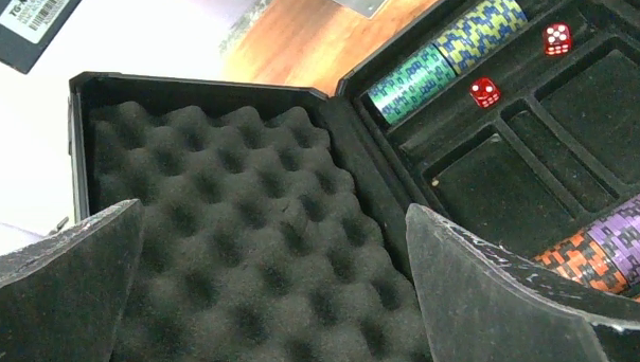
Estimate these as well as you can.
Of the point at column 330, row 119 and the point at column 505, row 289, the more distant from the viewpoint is the point at column 330, row 119.
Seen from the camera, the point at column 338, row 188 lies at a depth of 14.3 inches.
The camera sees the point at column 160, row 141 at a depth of 12.6 inches.
